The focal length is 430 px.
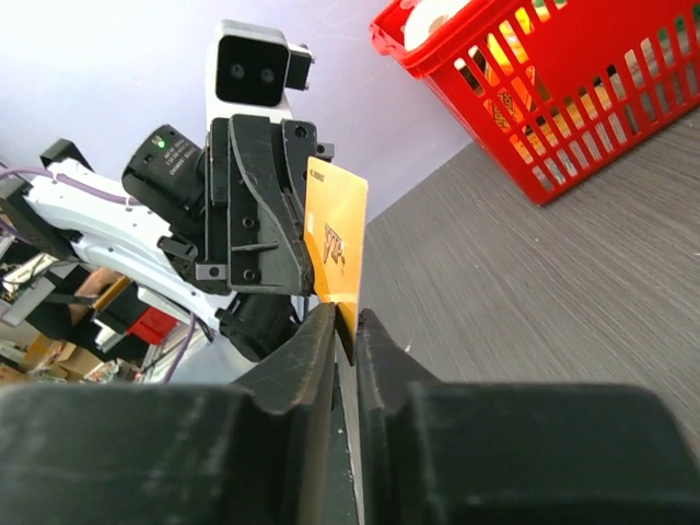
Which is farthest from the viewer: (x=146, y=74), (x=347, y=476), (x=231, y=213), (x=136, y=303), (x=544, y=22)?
(x=136, y=303)

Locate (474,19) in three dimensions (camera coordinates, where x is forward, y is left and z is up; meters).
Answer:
(0.343, -0.099, 0.196)

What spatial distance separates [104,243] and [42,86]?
0.324 meters

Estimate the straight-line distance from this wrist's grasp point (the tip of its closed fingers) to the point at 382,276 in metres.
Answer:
0.469

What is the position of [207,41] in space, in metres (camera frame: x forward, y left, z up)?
(0.619, 0.210, 0.322)

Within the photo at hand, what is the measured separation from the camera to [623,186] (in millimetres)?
435

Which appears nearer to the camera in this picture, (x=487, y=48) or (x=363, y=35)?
(x=487, y=48)

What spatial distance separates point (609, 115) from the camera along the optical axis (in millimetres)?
423

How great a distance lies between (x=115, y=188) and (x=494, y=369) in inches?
16.22

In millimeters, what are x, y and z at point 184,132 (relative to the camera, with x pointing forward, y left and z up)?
(678, 266, 206)

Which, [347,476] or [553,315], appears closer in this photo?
[553,315]

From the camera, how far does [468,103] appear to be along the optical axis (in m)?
0.399

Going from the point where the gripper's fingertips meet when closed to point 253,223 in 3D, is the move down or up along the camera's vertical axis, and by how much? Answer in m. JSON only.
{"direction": "up", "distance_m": 0.040}

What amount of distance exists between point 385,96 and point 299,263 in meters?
0.595

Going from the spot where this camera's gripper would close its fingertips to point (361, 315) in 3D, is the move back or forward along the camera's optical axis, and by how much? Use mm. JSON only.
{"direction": "back", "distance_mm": 18}

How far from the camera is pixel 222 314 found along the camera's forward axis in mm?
495

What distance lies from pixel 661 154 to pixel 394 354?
46.9cm

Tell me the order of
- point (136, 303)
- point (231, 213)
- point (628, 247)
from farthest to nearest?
point (136, 303) > point (628, 247) > point (231, 213)

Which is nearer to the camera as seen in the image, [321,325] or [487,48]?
[321,325]

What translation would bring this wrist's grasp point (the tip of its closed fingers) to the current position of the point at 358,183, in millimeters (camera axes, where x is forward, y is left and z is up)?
(-27, -5, 40)

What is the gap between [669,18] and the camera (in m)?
0.371

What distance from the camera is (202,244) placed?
0.359 meters

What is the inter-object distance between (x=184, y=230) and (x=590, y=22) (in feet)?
1.257

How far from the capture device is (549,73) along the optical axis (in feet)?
1.276

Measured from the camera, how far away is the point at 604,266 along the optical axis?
15.40 inches

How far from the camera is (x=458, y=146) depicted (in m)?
0.761

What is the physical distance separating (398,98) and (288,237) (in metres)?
0.586
